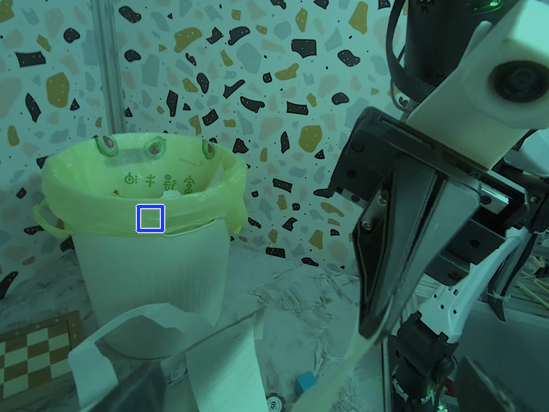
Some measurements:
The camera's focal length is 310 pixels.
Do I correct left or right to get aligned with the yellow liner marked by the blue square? Easy: left.
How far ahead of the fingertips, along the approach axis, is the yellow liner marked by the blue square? 282 mm from the fingertips.
